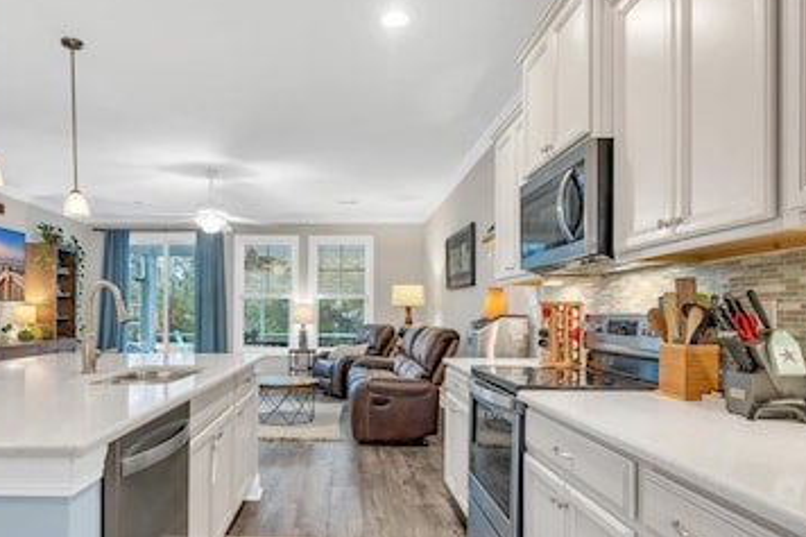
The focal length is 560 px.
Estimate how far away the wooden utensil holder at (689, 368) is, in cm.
174.8
